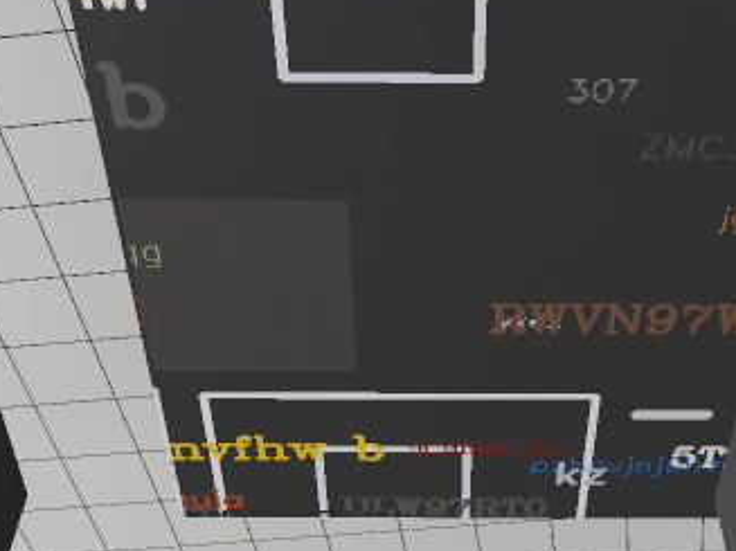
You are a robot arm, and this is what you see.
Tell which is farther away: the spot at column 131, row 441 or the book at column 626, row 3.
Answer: spot at column 131, row 441
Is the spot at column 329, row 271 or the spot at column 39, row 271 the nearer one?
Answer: spot at column 329, row 271
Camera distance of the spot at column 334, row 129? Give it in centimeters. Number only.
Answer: 12.7
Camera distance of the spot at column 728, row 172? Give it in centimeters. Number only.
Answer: 12.8
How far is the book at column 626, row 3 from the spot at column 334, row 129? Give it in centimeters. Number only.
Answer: 3.4
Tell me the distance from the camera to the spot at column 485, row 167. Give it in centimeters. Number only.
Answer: 13.0
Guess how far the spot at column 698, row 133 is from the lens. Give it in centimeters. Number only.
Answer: 12.5
